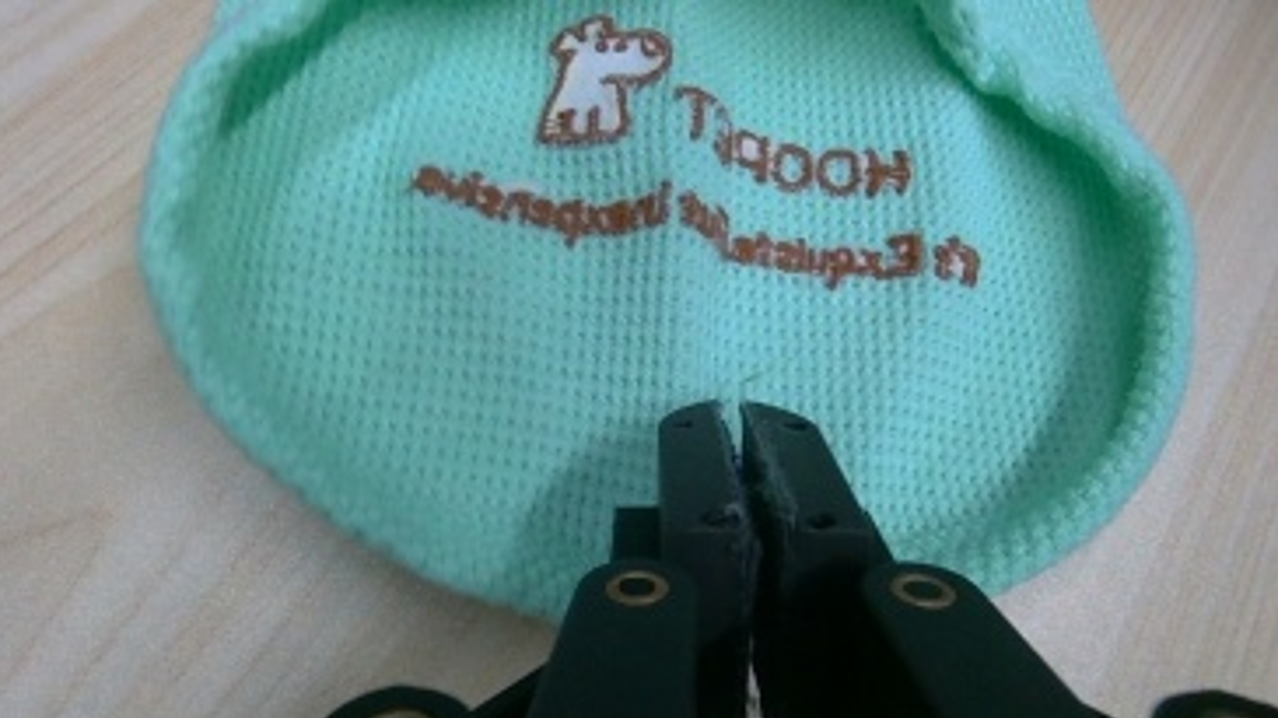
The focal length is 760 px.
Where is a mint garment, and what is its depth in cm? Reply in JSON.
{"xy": [533, 222], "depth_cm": 10.1}
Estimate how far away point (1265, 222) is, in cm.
14.8
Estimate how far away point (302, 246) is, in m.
0.096
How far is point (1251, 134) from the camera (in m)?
0.155
